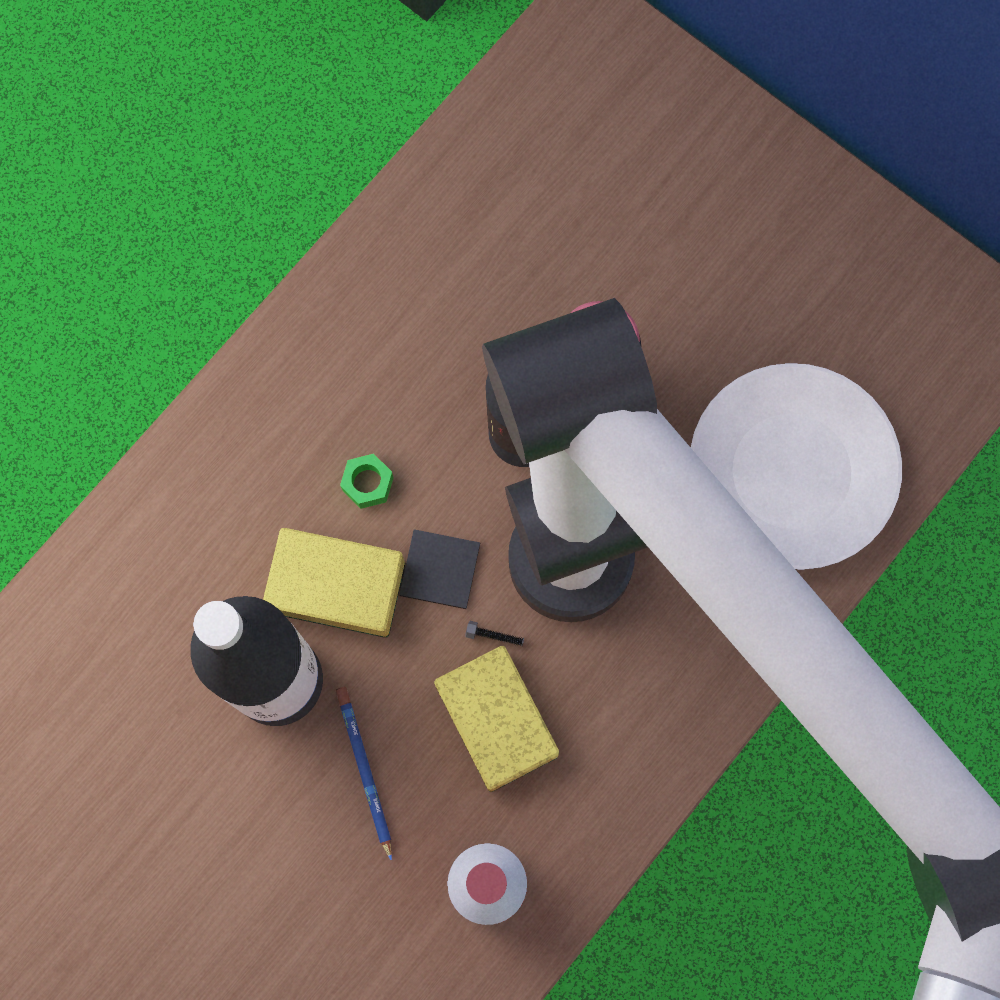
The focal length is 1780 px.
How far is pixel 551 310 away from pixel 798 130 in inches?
10.80

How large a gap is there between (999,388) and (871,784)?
1.750ft

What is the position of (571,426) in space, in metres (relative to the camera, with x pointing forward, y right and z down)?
(1.065, 0.043, -0.044)

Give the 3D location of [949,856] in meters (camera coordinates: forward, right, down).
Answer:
(1.098, 0.277, 0.220)

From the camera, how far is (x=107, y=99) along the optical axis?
7.678 ft

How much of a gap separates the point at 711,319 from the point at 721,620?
49.7cm

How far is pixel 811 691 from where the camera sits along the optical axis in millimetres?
1086

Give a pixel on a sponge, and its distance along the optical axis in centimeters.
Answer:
[496, 718], 142.1 centimeters

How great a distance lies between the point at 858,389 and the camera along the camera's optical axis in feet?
4.890

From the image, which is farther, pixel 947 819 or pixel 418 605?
pixel 418 605

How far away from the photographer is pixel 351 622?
1.437 m

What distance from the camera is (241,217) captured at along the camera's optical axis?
2.301m

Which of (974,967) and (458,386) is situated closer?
(974,967)

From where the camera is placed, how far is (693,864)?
2.114m

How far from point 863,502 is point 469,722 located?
0.376 meters

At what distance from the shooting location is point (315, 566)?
4.747 ft

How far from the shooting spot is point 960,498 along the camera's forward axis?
220.9 centimetres

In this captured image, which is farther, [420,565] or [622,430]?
[420,565]
